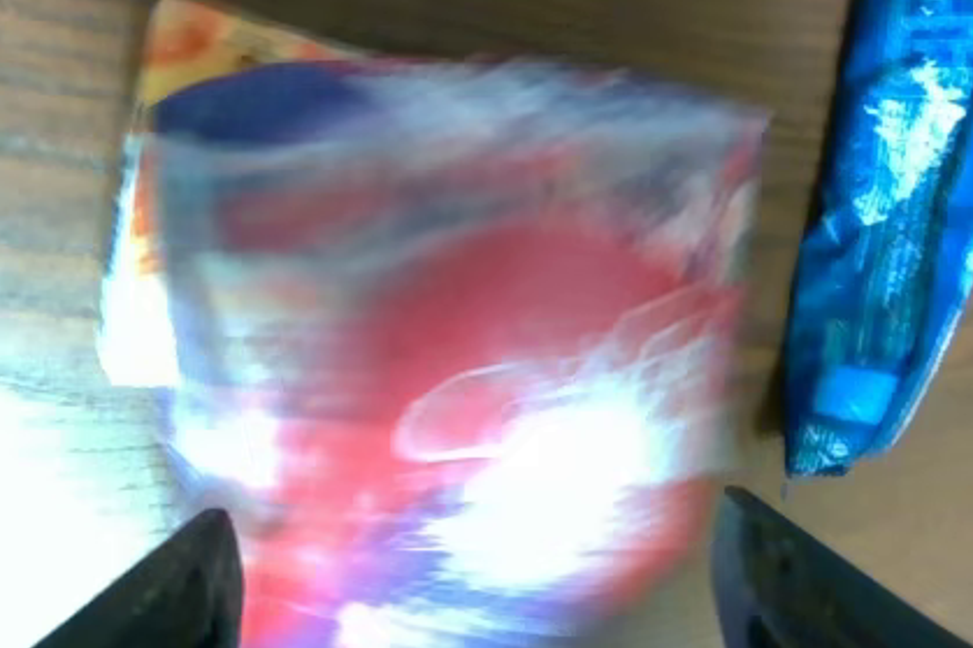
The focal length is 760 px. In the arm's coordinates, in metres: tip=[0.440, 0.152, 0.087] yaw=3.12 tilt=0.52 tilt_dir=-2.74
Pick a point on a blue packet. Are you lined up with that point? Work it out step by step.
Blue packet: pixel (920, 126)
Going straight down, the gripper lands at: (264, 348)
Error right in the picture: about 0.196 m
Error up in the picture: about 0.053 m
Picture right, in the arm's axes = (cos(yaw), sin(yaw)) = (cos(3.12), sin(3.12)) = (-1.000, 0.022)
Picture up, in the arm's axes = (-sin(yaw), cos(yaw)) = (-0.022, -1.000)
Move = error right * picture right + error up * picture up = 0.196 * (-1.000, 0.022) + 0.053 * (-0.022, -1.000) = (-0.197, -0.049) m
Goal = tip + move = (0.440, 0.152) + (-0.197, -0.049) = (0.243, 0.103) m
Distance to move = sqrt((-0.197)^2 + (-0.049)^2) = 0.203 m
Lined up (within 0.02 m)? 0.203 >= 0.02, so no
